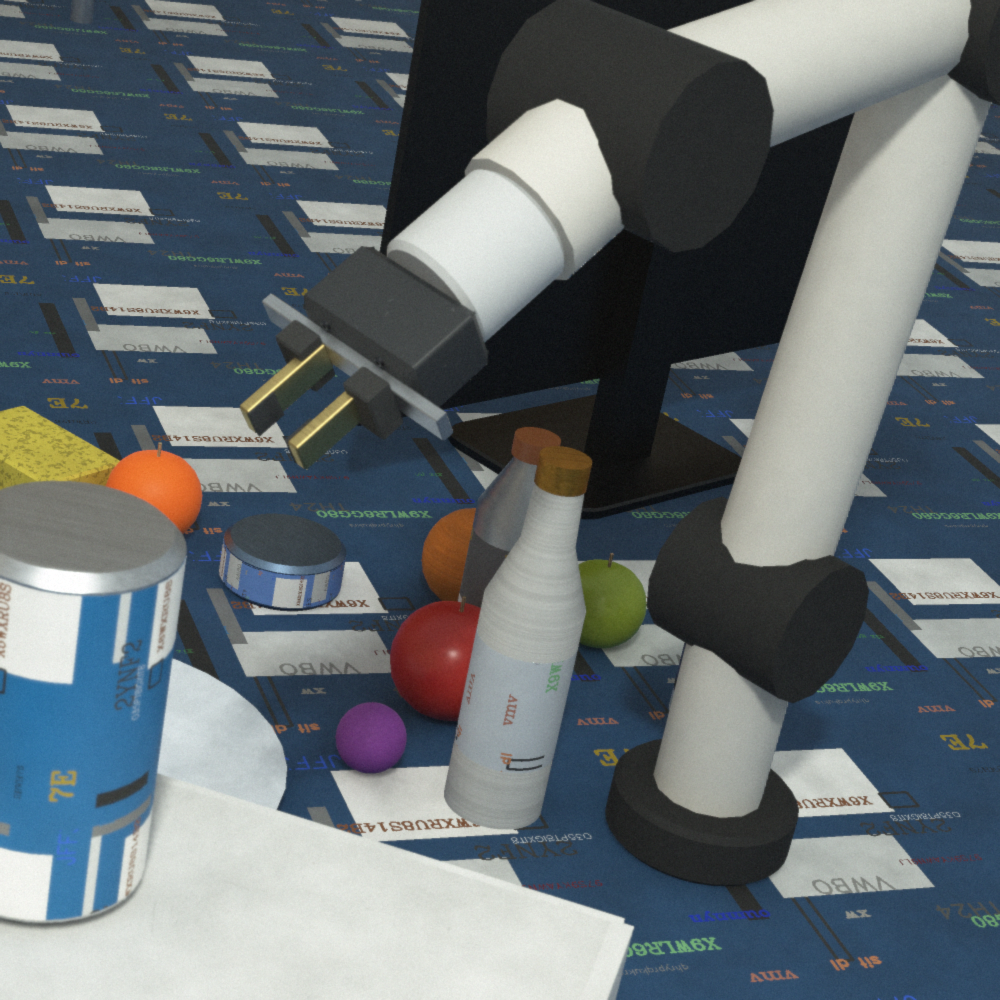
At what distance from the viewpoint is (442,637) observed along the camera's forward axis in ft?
4.433

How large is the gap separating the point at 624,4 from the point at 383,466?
1.324ft

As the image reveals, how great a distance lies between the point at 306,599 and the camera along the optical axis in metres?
1.476

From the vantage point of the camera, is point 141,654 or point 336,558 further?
point 336,558

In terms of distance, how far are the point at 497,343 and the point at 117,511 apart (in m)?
1.019

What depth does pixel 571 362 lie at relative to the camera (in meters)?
1.724

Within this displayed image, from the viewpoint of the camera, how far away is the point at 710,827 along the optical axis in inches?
49.88

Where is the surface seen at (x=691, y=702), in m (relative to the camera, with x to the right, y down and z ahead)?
(0.111, 0.117, 1.261)

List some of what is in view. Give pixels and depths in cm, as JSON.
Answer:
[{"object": "ball", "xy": [371, 737], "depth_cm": 129.2}]

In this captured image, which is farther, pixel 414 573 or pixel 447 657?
pixel 414 573

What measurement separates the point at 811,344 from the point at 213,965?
620 millimetres

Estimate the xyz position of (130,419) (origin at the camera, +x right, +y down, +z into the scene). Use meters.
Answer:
(-0.291, -0.063, 1.711)

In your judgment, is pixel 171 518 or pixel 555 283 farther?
pixel 555 283

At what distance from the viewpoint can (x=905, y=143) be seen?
1.131 metres

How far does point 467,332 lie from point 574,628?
0.379 meters

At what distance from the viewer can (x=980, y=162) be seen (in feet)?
9.647

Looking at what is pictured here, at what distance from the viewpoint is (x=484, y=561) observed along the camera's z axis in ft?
4.597

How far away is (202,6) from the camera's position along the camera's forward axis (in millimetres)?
2937
